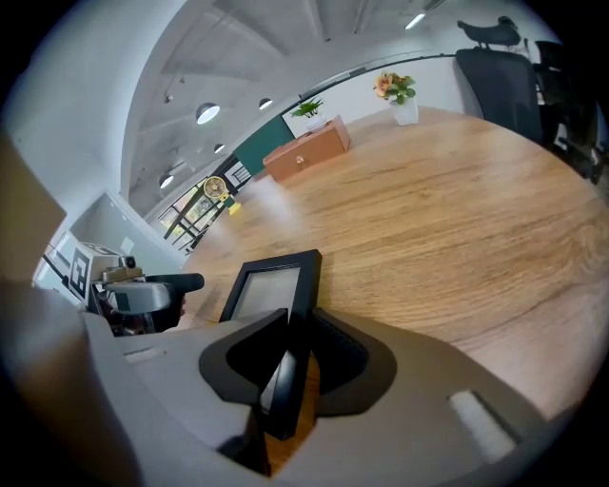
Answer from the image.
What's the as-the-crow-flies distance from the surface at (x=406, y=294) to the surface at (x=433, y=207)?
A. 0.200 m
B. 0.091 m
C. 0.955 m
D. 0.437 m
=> B.
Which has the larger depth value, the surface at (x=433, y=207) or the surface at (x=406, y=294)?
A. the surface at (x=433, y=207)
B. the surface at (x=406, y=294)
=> A.
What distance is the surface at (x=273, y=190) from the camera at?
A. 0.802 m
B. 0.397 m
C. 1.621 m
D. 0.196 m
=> B.
